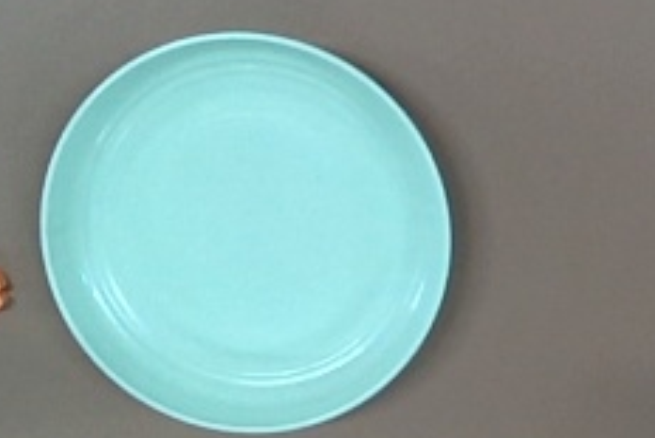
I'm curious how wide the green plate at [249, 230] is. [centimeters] 19.9 centimeters
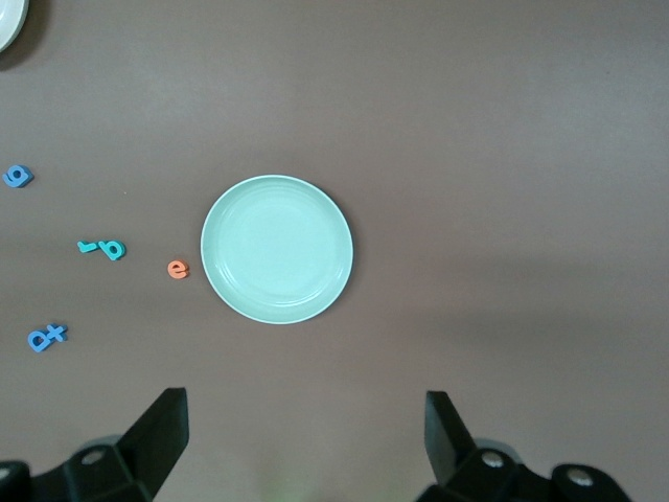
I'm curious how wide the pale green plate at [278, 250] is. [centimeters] 19.9 centimeters
